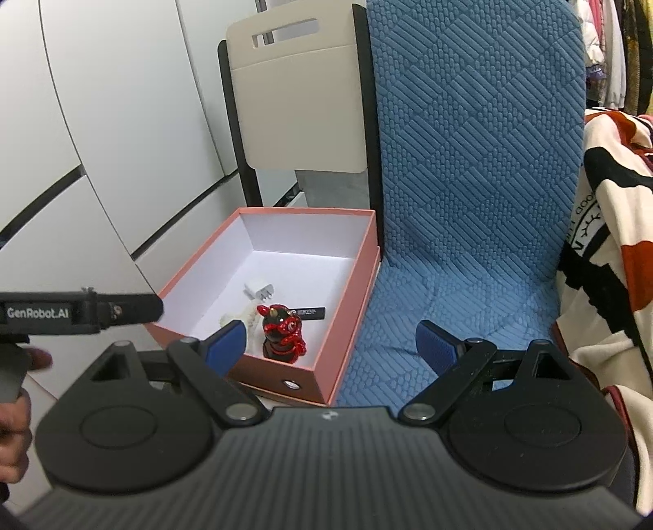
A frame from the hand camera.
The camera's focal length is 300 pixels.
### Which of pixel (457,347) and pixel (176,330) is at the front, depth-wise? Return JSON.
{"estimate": "pixel (457,347)"}

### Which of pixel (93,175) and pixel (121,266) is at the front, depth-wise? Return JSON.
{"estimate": "pixel (93,175)"}

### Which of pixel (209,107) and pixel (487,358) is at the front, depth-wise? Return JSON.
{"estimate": "pixel (487,358)"}

